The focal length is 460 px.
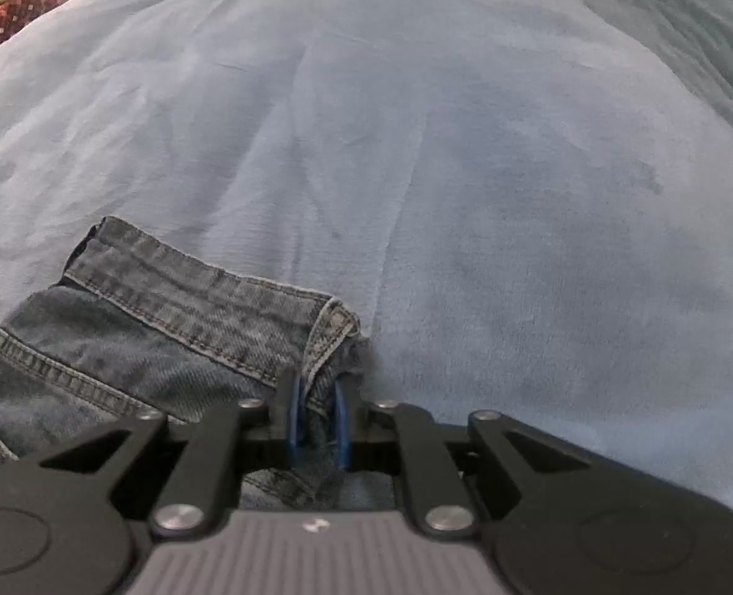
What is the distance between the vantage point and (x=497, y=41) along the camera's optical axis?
11.06 inches

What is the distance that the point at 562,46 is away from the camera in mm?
272

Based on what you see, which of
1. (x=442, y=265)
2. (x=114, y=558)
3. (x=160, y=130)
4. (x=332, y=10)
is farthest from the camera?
(x=332, y=10)

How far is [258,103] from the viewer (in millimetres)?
283

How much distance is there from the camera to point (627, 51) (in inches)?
10.73

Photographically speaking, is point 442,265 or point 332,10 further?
point 332,10

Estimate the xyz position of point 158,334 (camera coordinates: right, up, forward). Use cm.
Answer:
(-7.1, -1.3, 14.8)

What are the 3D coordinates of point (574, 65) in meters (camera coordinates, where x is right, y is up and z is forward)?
(0.142, 0.149, 0.255)

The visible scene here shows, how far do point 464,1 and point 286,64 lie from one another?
0.547 ft

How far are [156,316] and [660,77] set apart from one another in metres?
0.343

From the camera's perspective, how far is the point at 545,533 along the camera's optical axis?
0.053 m

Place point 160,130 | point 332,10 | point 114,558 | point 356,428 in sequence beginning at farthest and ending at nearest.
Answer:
point 332,10, point 160,130, point 356,428, point 114,558

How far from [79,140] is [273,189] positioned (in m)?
0.196

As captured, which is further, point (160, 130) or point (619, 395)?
point (160, 130)

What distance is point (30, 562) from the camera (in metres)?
0.038

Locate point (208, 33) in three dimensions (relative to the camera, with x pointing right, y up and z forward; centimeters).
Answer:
(-14.9, 25.9, 37.8)

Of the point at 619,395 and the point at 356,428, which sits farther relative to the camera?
the point at 619,395

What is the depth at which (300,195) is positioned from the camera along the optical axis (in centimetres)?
22.4

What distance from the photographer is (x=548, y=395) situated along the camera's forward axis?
14.4cm

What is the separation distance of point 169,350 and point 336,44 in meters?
0.273

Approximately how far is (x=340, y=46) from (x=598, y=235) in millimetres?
238

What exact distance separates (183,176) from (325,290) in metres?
0.129

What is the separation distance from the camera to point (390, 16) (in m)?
0.328
